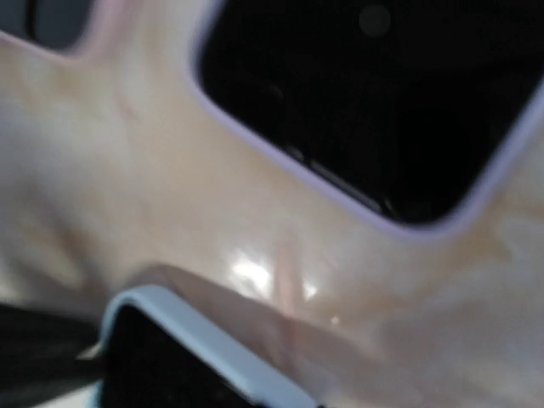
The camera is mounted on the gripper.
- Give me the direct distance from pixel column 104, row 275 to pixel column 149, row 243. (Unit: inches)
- Estimated: 1.0 in.
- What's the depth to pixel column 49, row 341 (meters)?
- That's 0.122 m.
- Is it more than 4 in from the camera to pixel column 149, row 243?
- yes
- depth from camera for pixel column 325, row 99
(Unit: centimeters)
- It's 9.5 cm away.
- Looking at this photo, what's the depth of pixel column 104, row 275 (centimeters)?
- Looks like 14.1 cm.
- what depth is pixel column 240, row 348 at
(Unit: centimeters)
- Its depth is about 11.1 cm.
